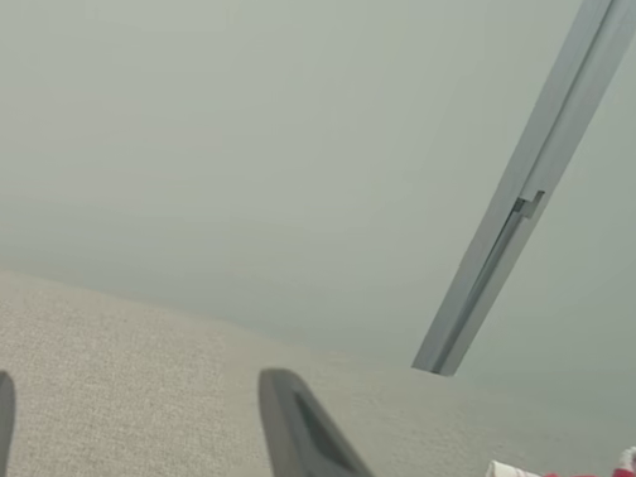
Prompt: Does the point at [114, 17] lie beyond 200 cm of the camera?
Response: No.

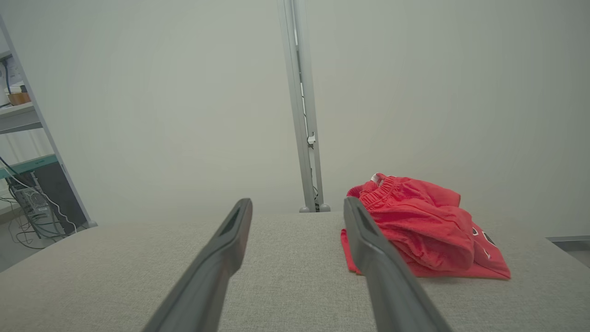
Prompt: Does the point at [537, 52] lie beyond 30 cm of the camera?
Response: Yes.

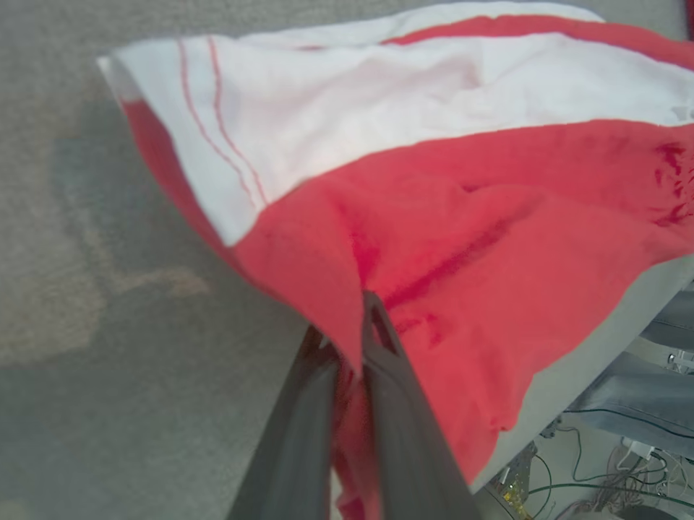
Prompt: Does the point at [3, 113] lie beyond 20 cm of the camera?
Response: No.

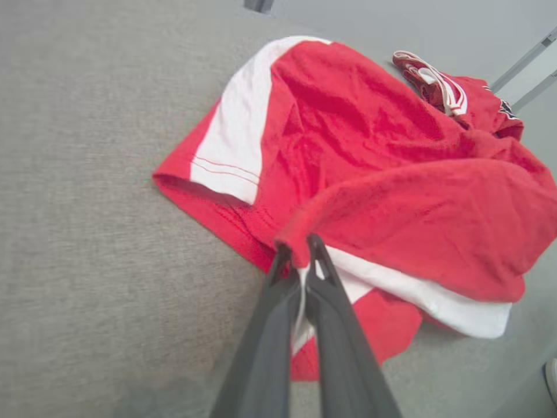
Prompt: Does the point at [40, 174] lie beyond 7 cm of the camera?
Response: Yes.

